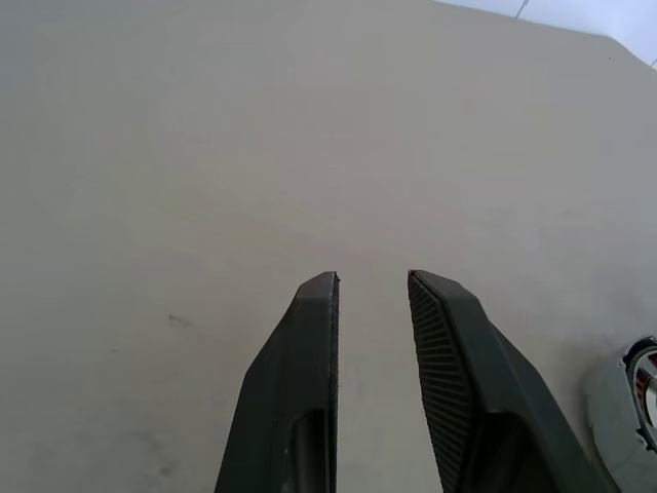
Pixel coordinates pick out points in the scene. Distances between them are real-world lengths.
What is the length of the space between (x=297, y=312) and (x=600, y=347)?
20.3 cm

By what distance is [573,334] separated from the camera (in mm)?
208

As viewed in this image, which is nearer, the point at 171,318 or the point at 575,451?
the point at 575,451

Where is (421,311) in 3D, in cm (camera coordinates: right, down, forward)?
(2.0, 1.3, 8.6)

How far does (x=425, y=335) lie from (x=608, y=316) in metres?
0.202

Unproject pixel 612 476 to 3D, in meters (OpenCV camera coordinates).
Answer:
(0.116, 0.093, 0.162)

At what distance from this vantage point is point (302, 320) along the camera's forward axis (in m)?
0.073

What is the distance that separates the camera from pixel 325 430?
6.1 centimetres

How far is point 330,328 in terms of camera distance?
71 mm

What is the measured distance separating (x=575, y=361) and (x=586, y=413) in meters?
0.026

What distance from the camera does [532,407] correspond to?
5.8 cm

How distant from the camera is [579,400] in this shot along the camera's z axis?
0.595ft

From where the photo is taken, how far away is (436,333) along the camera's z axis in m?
0.075

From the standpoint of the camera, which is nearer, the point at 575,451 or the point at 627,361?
the point at 575,451

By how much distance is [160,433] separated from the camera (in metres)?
0.124

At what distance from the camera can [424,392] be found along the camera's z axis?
84 millimetres

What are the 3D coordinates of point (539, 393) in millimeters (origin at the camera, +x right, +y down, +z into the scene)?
(32, 22, 61)

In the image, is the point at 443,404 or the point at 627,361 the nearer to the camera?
the point at 443,404

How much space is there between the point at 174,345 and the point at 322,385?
0.100 m
